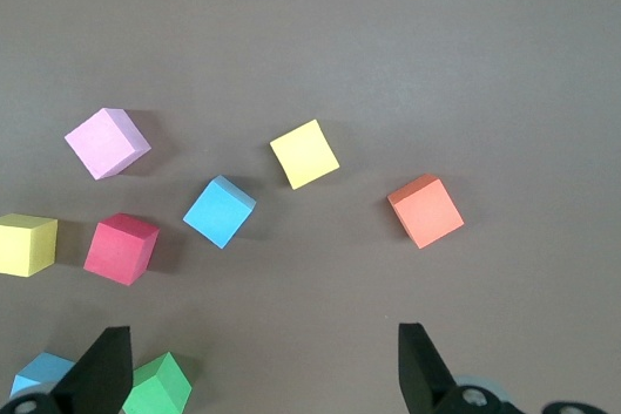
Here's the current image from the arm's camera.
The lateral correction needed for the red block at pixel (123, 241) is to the left.
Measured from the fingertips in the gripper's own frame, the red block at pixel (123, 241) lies 19.0 cm left, 7.2 cm down and 37.3 cm forward.
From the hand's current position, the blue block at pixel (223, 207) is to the left.
